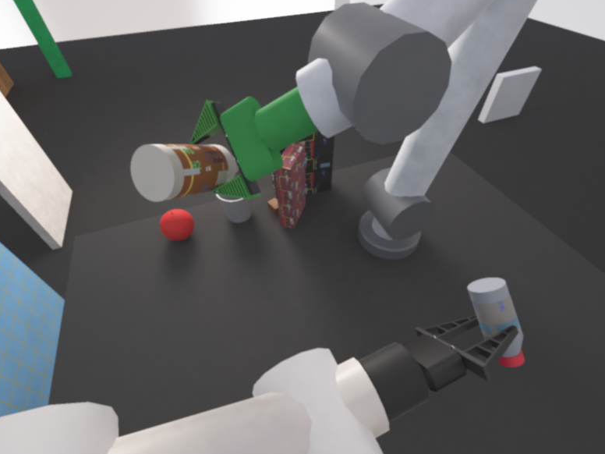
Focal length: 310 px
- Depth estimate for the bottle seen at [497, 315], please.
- roughly 0.38 metres
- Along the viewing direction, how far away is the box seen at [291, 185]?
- roughly 0.64 metres
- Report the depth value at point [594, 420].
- roughly 0.46 metres
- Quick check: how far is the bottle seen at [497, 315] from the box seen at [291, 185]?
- roughly 0.42 metres
